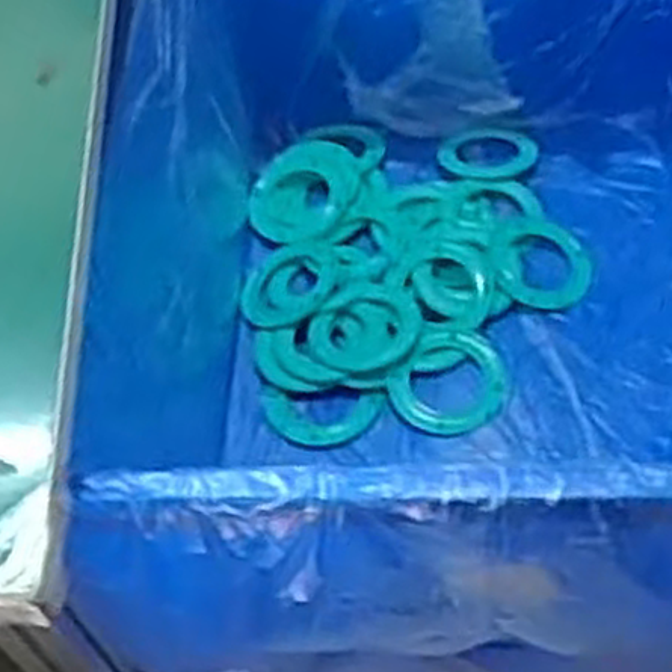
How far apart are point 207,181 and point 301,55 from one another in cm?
16.6

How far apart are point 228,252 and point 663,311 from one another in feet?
1.430

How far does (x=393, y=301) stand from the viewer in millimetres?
1116

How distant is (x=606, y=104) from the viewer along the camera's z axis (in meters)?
1.254

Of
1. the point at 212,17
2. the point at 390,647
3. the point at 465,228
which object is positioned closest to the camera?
the point at 390,647

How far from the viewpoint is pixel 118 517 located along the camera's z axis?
604 millimetres

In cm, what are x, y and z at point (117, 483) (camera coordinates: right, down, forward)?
(-11.2, 7.6, 59.6)

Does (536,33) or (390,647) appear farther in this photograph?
(536,33)

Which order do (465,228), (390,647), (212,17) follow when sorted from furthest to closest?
(465,228)
(212,17)
(390,647)

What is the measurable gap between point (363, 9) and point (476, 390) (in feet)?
1.351

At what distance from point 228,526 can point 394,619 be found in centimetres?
10.9

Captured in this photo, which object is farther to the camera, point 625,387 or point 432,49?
point 432,49

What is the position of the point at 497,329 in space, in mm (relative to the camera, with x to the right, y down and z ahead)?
(156, -6, 1095)

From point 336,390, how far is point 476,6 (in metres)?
0.425

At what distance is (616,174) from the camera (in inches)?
48.52

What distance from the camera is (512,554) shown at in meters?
0.591

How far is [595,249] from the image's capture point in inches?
45.95

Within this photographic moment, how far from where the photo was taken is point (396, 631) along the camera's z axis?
24.71 inches

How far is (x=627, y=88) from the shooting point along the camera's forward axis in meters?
1.234

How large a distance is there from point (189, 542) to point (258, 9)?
0.663m

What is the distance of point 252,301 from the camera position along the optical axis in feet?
3.759

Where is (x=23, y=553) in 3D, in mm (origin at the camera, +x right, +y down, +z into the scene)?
(-139, 97, 521)
